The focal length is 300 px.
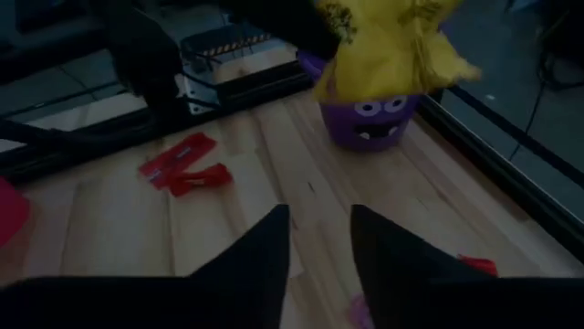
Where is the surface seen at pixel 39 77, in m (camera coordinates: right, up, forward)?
(-0.615, 0.216, 0.708)

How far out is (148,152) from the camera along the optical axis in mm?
474

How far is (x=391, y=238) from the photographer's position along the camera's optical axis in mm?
77

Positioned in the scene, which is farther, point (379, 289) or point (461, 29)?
point (461, 29)

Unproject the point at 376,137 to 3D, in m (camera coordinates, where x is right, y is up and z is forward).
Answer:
(0.105, 0.037, 0.380)

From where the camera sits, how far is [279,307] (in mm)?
84

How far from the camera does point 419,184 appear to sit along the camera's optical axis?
369 millimetres

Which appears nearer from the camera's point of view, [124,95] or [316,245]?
[316,245]

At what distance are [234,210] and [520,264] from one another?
1.035 feet

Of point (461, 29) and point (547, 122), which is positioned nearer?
point (547, 122)

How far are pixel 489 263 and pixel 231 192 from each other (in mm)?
305

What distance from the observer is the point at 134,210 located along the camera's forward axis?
1.310 feet

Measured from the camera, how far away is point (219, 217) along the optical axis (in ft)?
1.23

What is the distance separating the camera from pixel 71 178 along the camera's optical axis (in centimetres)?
45.7

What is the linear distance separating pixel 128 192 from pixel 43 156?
180mm

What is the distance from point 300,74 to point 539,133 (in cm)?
154.5

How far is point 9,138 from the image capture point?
405 mm

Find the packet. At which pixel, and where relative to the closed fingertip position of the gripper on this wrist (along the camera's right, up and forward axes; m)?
(392, 46), offset (0.034, 0.073, 0.024)
